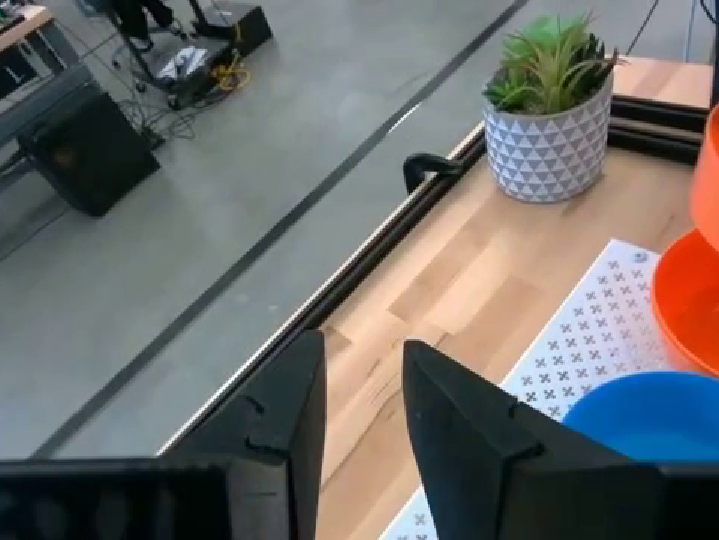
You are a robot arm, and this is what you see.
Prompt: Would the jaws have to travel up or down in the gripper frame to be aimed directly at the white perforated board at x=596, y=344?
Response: Down

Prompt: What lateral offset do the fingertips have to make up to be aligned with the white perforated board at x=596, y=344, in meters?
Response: Right: 0.171m

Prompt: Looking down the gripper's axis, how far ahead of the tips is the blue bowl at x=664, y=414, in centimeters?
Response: 11.6cm

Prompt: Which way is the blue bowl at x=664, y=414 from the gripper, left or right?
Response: Right

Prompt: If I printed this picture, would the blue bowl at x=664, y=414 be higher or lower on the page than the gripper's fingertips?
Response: Lower

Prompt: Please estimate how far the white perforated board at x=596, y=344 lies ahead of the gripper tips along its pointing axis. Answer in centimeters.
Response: 18.7cm

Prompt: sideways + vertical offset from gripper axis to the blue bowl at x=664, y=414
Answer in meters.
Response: Right: 0.170m / down: 0.099m

